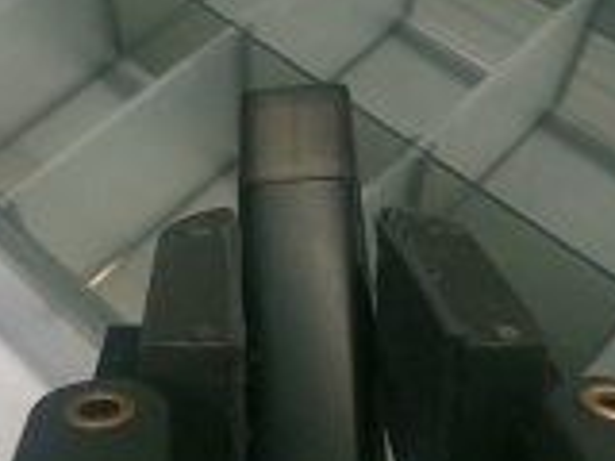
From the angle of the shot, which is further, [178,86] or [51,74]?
[51,74]

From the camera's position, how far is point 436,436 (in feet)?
0.253

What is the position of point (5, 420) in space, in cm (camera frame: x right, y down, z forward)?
(-6.4, 4.1, 17.2)

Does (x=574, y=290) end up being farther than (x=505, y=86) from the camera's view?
No

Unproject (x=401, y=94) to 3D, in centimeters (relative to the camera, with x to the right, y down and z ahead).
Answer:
(2.4, -3.5, 22.4)

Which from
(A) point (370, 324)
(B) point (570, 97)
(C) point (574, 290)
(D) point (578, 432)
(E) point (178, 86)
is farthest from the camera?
(B) point (570, 97)

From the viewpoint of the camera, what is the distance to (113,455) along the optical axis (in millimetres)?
64

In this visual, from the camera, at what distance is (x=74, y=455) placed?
0.208 ft

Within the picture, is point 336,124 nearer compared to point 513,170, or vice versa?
point 336,124

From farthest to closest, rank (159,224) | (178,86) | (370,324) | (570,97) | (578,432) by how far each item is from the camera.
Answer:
(570,97) > (159,224) > (178,86) > (370,324) > (578,432)

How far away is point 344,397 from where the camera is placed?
92 mm

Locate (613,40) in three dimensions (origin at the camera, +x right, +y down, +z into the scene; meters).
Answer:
(0.068, -0.042, 0.197)

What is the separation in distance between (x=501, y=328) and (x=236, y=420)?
2.5 centimetres

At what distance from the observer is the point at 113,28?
21.6 centimetres

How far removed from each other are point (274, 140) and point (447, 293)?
3.8cm

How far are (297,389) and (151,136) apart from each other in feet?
0.316

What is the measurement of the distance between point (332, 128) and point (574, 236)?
10.9 centimetres

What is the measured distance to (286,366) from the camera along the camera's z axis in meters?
0.093

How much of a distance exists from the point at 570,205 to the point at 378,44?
0.222 ft

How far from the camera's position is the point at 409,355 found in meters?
0.086

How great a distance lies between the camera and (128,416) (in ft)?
0.225

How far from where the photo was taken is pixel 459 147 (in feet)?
0.587

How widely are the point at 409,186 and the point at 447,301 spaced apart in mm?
86
